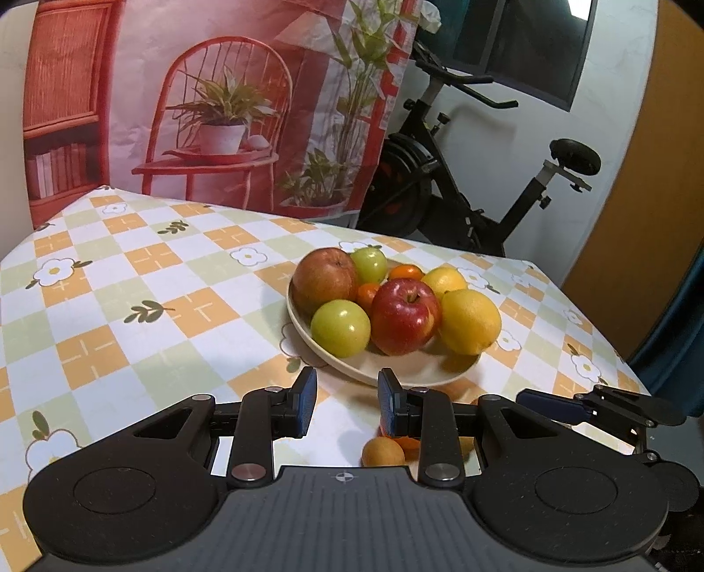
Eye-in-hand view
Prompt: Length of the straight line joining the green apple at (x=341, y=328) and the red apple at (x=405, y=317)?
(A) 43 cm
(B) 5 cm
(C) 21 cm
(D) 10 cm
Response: (B) 5 cm

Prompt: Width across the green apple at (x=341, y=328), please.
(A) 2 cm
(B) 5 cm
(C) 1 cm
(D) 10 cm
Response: (B) 5 cm

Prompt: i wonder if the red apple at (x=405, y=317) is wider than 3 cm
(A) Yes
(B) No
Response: (A) Yes

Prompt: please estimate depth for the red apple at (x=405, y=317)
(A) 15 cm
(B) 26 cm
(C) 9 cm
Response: (B) 26 cm

